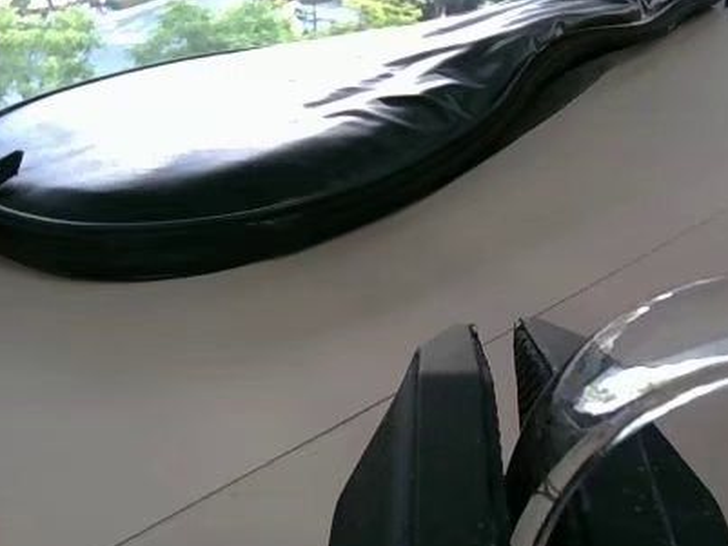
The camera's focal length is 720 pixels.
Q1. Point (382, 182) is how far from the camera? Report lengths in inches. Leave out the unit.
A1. 11.4

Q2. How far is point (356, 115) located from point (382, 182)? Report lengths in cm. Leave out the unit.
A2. 4.6

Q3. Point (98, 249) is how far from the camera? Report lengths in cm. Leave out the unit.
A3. 25.9

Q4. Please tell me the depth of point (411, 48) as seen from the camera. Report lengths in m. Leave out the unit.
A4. 0.401

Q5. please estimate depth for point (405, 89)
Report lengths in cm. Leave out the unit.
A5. 34.2

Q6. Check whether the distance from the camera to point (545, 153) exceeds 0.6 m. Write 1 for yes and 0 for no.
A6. 0

